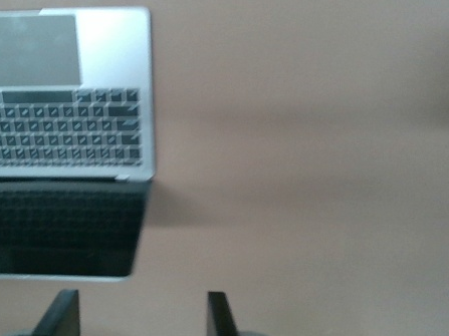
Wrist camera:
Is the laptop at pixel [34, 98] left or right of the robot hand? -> Left, as far as I can tell.
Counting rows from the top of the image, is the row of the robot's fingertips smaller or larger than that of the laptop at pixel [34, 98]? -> The row number is larger for the robot's fingertips.
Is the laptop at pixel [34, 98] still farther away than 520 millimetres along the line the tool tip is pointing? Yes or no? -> No.
